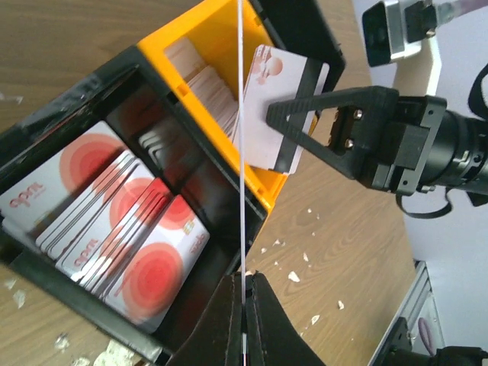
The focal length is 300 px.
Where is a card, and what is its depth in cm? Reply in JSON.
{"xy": [34, 201], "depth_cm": 18.0}
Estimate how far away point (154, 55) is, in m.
0.171
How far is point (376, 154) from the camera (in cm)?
20.7
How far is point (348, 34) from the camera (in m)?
0.572
